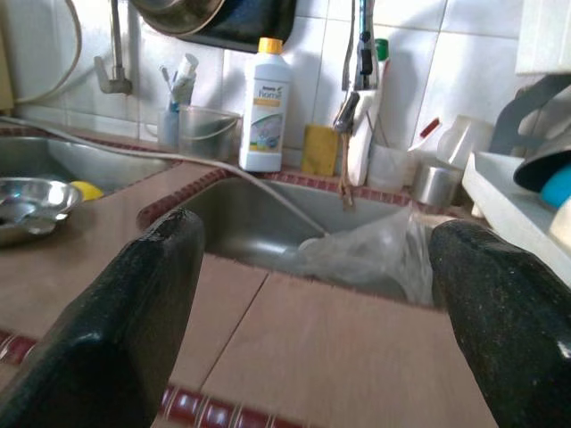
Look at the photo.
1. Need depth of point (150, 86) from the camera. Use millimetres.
736 millimetres
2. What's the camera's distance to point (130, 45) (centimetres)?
71.7 centimetres
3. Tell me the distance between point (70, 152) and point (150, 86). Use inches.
8.3 inches
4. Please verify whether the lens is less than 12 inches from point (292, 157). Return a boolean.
False
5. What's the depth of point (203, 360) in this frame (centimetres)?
22.3 centimetres
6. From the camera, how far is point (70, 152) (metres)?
0.732 metres
